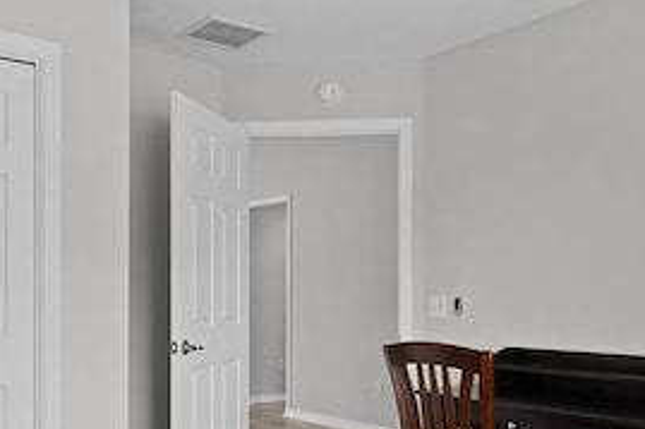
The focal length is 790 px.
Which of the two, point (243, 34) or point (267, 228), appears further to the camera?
point (267, 228)

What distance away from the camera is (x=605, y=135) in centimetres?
348

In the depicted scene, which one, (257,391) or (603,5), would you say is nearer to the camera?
(603,5)

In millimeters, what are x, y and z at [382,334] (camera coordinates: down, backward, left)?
(999, -6450, -497)

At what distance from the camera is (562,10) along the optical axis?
3714mm

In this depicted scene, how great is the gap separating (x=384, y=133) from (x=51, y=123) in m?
1.93

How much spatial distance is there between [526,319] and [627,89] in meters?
1.12

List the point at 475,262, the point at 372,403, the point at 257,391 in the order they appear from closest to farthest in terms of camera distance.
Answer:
the point at 475,262
the point at 372,403
the point at 257,391

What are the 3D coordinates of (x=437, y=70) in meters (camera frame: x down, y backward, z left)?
(-0.75, -4.34, -0.62)

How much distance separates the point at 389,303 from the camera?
21.1 ft

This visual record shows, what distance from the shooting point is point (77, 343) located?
3.18 metres

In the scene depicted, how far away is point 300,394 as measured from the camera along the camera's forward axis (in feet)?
23.6

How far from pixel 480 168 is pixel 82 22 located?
1979 millimetres

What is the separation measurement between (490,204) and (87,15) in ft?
6.68

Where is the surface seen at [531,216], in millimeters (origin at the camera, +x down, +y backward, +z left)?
(20, -3767, -993)

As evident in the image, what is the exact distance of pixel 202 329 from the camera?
3.81 m

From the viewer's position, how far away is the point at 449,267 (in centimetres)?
416

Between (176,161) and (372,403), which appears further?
(372,403)

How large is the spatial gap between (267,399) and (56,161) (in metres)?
5.44

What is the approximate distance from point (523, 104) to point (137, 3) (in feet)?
6.07

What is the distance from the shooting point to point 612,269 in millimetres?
3377

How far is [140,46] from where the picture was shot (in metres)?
4.34

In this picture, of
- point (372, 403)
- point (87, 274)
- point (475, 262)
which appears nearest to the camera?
point (87, 274)
